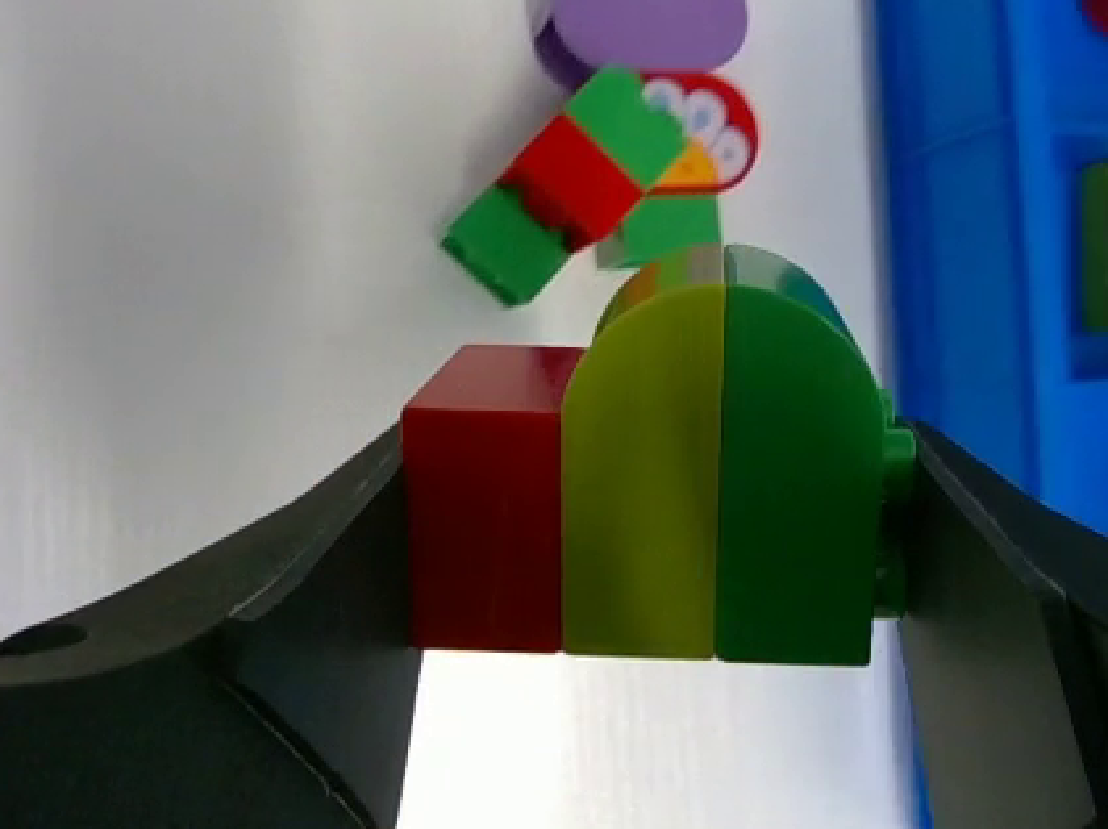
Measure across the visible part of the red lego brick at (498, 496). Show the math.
Real span: about 1.8 cm
Edges: (409, 491), (559, 501)
Apparent span = sqrt((559 - 409)^2 + (501 - 491)^2) = 150 px
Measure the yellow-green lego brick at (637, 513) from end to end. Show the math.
Real span: about 4.7 cm
Edges: (633, 653), (646, 275)
Apparent span = sqrt((646 - 633)^2 + (653 - 275)^2) = 378 px
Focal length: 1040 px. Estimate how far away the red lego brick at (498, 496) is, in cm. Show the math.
Depth = focal length * real span / apparent span = 1040 * 1.8 / 150 = 12.5 cm
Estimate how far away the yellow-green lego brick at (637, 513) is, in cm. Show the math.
Depth = focal length * real span / apparent span = 1040 * 4.7 / 378 = 12.9 cm
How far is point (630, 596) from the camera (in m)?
0.126
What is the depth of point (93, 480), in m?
0.285
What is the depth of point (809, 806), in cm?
34.8
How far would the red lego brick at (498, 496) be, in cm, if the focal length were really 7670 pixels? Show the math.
Depth = focal length * real span / apparent span = 7670 * 1.8 / 150 = 92.0 cm
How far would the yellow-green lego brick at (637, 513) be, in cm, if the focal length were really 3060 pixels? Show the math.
Depth = focal length * real span / apparent span = 3060 * 4.7 / 378 = 38.0 cm
